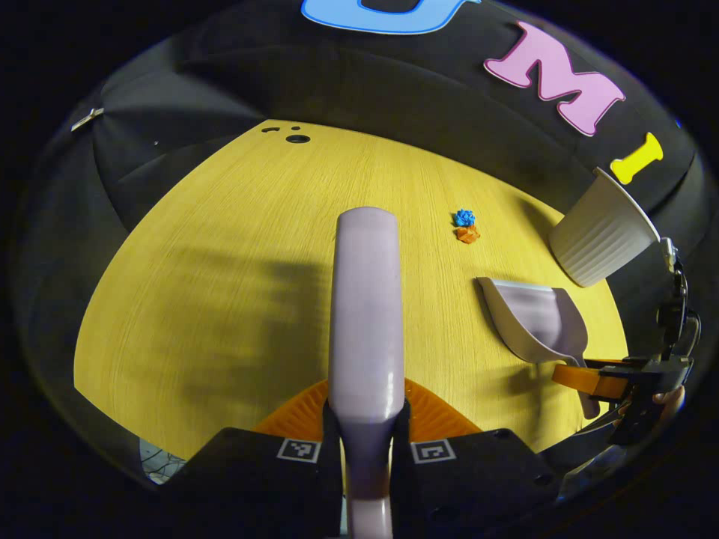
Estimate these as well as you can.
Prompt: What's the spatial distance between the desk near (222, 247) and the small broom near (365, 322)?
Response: About 9 inches

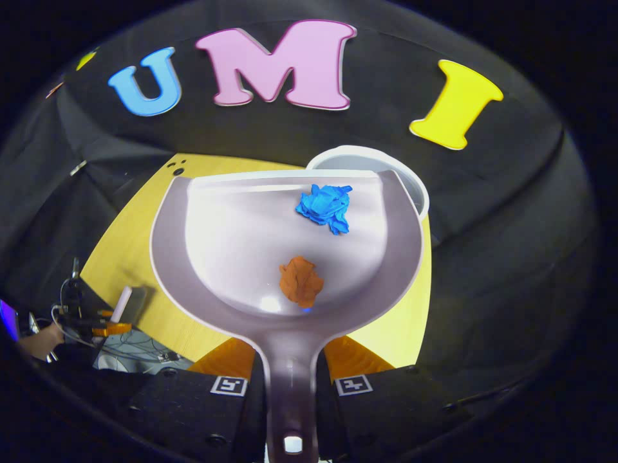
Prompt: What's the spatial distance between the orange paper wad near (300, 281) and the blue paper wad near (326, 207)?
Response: About 3 inches

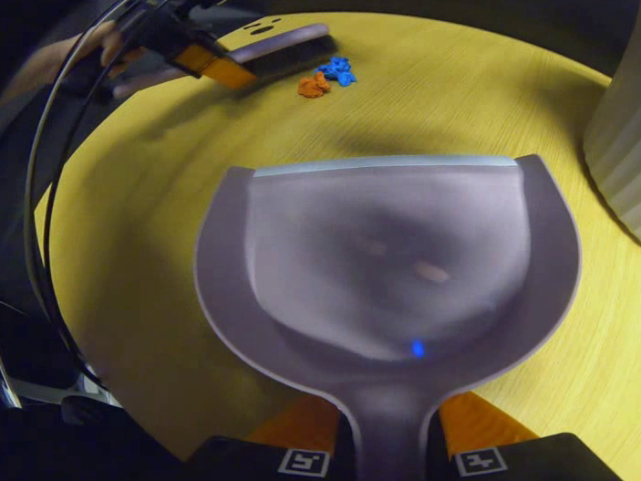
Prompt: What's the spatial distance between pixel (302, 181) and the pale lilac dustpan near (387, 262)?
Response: About 3 inches

